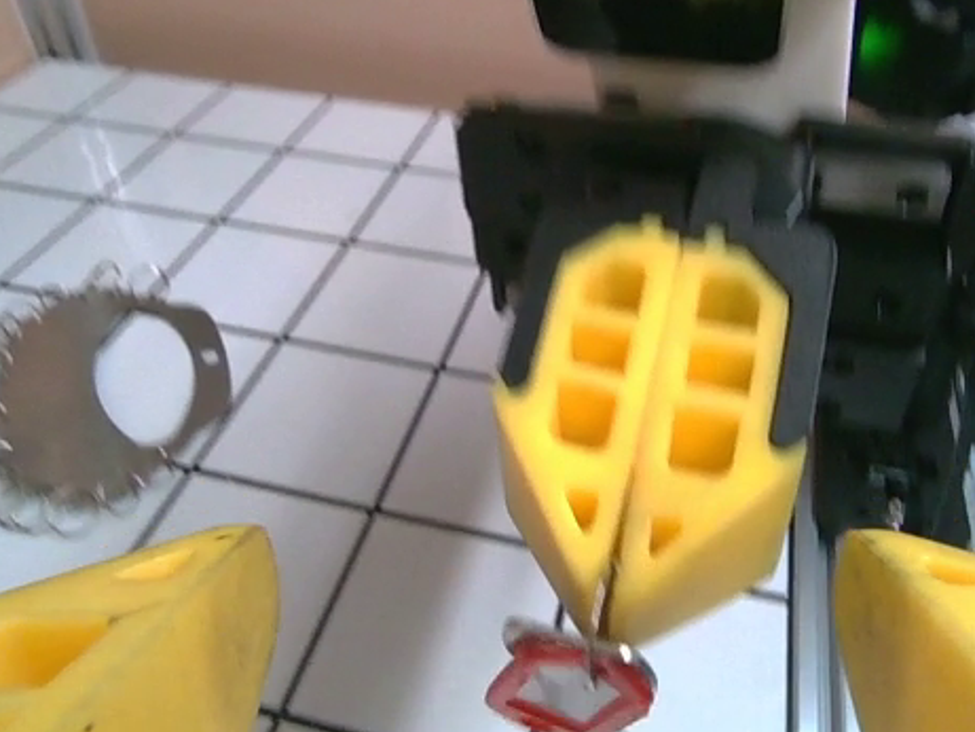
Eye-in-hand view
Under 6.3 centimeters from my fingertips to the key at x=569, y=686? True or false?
true
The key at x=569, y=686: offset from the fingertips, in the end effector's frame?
0.3 centimeters right / 4.6 centimeters down / 2.0 centimeters forward
